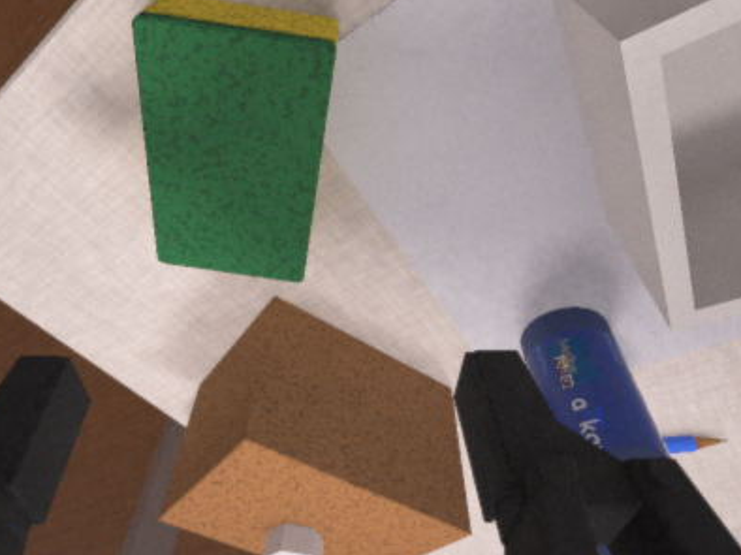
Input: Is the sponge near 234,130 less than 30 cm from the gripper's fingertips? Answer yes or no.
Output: yes
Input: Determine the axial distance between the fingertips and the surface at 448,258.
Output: 13.5 cm
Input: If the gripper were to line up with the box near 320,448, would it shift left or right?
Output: right
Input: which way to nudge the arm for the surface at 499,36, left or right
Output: right
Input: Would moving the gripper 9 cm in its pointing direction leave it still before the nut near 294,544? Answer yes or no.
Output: no
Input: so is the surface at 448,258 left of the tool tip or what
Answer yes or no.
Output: no
